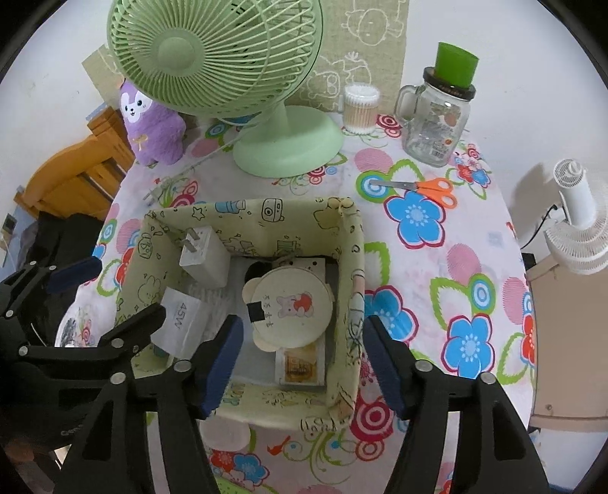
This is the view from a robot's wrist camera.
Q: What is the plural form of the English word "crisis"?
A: The plural form of "crisis" is "crises".
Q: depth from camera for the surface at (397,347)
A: 3.6 inches
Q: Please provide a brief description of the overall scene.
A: A table covered with a colourful floral cloth holds a pale yellow patterned basket containing several small objects. Behind the basket are a green fan, a plush toy, a container of cotton swabs and a glass jar with a green lid, while scissors lie to the right. Black gripper parts extend into the lower portion of the view.
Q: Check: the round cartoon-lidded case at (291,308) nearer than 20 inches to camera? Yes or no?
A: Yes
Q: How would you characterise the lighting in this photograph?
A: Bright and fairly even
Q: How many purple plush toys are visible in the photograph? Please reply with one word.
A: One
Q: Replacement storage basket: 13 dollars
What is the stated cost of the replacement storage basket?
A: 13 dollars
